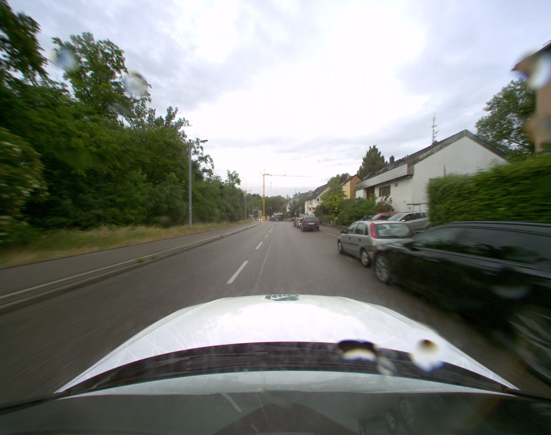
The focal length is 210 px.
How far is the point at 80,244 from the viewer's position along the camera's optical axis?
9.83 meters

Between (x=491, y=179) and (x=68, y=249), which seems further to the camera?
(x=68, y=249)

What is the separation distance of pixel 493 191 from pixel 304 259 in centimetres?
673

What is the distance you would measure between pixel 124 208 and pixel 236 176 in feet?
209

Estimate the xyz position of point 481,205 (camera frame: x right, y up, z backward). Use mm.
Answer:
(7172, 370, -7327)

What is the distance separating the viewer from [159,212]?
18.3 meters

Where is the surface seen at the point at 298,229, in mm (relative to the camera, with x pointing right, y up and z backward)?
(2447, -1655, -25580)

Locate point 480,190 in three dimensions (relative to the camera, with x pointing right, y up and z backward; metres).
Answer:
(7.17, 0.91, -7.35)

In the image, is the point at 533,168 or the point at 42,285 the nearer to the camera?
the point at 42,285

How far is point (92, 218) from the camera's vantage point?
13.4m

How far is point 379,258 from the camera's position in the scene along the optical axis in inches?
193

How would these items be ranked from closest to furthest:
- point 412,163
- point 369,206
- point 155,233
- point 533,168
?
point 533,168 → point 155,233 → point 412,163 → point 369,206

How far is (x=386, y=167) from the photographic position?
27221 mm

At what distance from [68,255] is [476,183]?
50.2 feet

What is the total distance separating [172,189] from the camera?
19331 millimetres

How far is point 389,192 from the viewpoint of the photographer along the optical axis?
2542cm

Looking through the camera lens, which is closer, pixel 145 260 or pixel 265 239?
pixel 145 260

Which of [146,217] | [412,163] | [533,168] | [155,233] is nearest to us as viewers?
[533,168]

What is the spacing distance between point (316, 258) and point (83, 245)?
437 inches

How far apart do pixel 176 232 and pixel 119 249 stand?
6.45 metres

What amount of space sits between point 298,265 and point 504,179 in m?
7.23

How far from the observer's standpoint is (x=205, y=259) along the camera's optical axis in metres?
7.93

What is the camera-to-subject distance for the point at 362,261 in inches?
257
